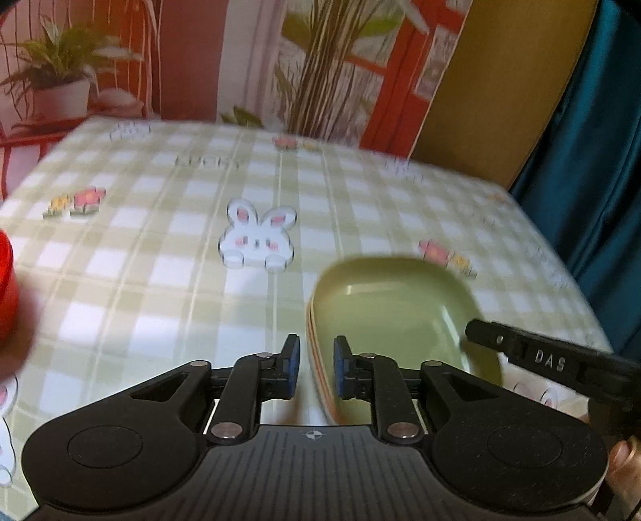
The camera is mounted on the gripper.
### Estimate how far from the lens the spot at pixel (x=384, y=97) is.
438 mm

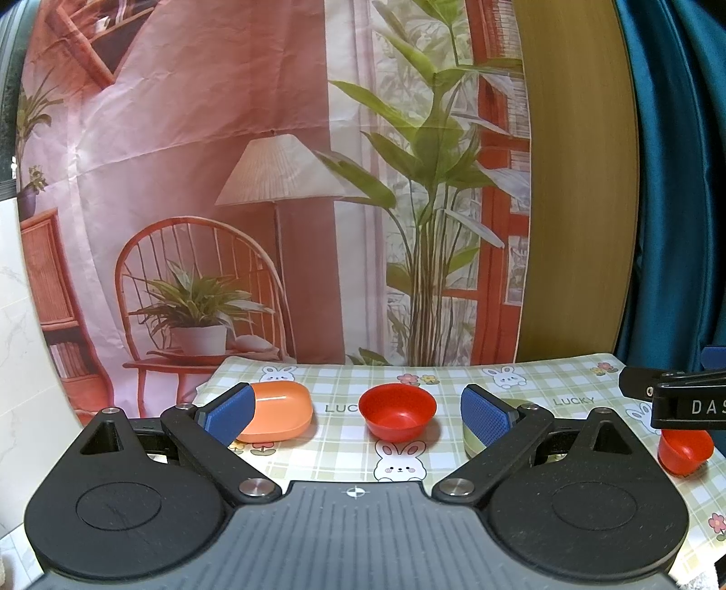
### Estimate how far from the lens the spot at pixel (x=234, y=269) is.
597 mm

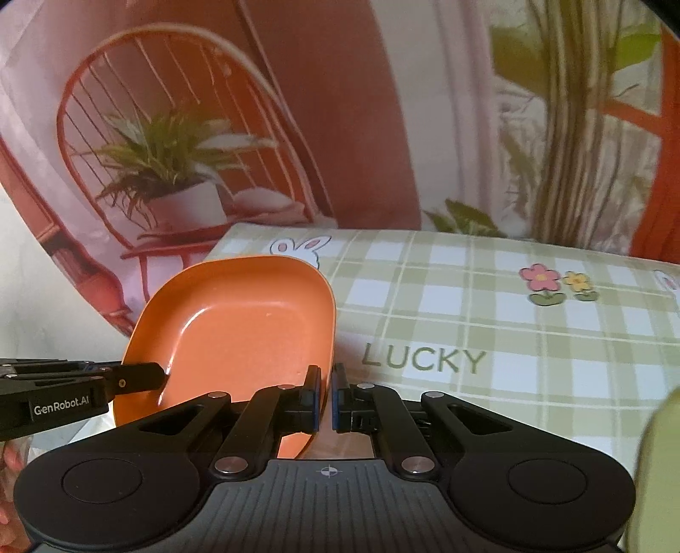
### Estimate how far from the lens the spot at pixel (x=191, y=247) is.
536 mm

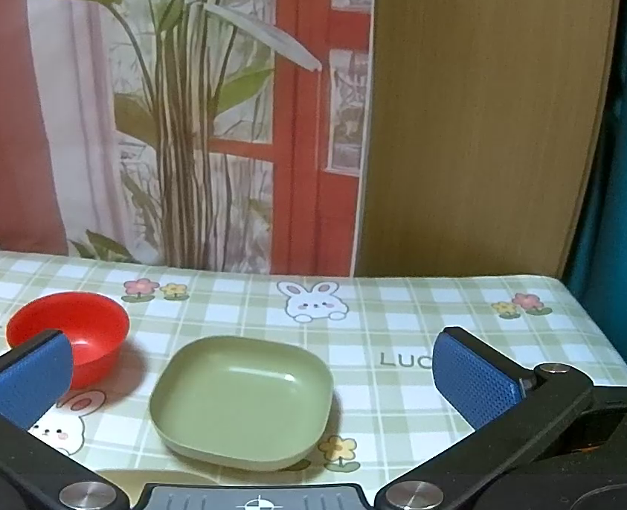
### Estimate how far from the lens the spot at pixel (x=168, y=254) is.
751 mm

